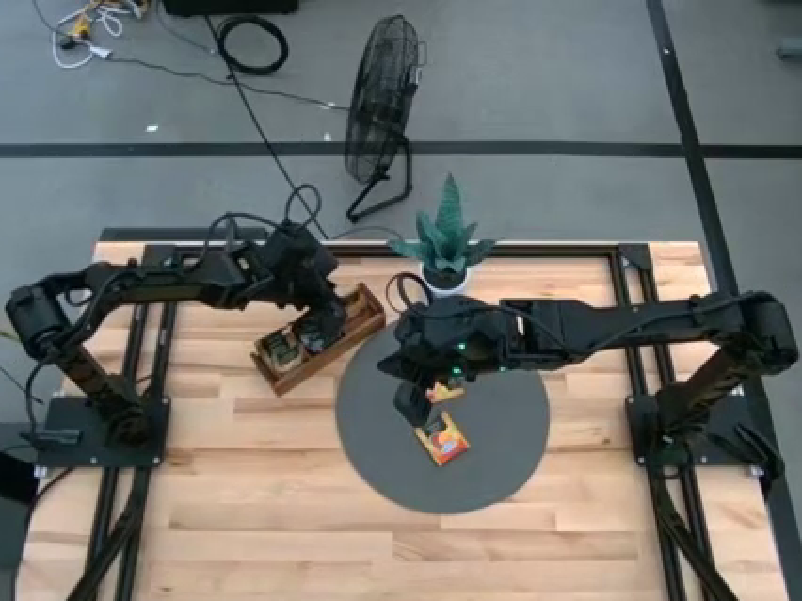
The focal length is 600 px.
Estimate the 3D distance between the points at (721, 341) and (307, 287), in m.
0.59
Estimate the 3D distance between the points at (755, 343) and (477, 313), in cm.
30.1
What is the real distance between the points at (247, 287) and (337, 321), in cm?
16.4
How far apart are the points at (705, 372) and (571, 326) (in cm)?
27.5
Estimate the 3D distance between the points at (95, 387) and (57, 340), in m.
0.17
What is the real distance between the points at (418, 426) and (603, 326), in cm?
25.1
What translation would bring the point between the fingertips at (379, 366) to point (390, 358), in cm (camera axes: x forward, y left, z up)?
-1.8, -1.6, 1.1
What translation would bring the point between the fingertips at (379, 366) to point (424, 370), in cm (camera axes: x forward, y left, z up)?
-7.0, -6.0, -0.2
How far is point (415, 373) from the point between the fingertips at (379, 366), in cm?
9.6
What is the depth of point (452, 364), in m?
0.74
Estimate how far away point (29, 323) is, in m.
0.68
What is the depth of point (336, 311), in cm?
95.4
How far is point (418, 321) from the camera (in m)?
0.73
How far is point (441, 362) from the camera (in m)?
0.75
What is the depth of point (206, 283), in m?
0.81
